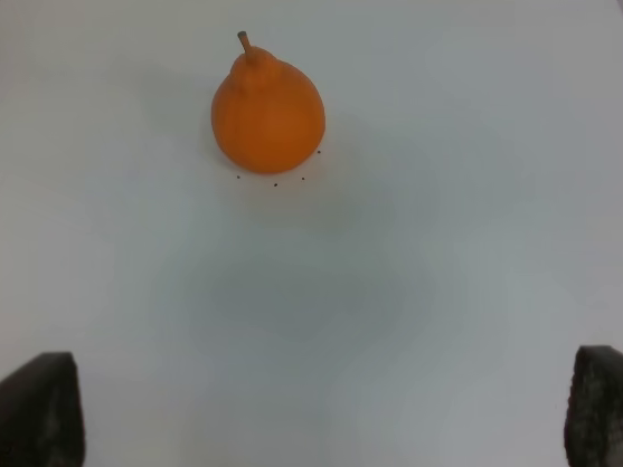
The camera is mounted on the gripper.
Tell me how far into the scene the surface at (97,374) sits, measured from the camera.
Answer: That's 16 inches.
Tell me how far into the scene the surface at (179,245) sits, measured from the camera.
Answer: That's 18 inches.
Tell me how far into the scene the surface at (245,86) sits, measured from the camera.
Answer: That's 18 inches.
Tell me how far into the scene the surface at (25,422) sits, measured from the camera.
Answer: That's 4 inches.
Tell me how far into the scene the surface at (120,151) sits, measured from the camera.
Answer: That's 20 inches.
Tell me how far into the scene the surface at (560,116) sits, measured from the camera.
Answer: That's 22 inches.
